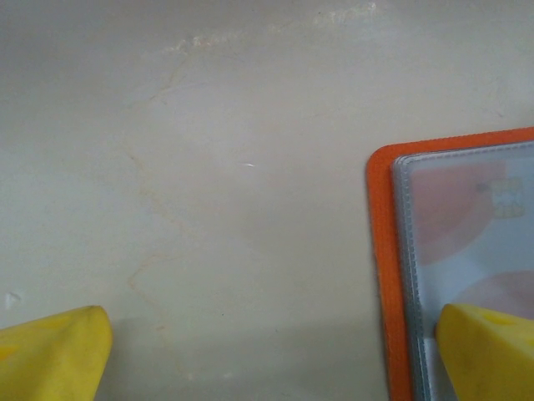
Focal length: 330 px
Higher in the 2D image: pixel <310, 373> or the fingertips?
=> the fingertips
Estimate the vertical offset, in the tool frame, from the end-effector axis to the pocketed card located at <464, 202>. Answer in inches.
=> up by 1.1 in
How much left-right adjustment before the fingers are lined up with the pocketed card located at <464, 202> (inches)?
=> right by 2.3 in
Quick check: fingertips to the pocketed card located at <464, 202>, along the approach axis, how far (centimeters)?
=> 2.2 cm
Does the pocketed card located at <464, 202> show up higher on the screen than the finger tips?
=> yes
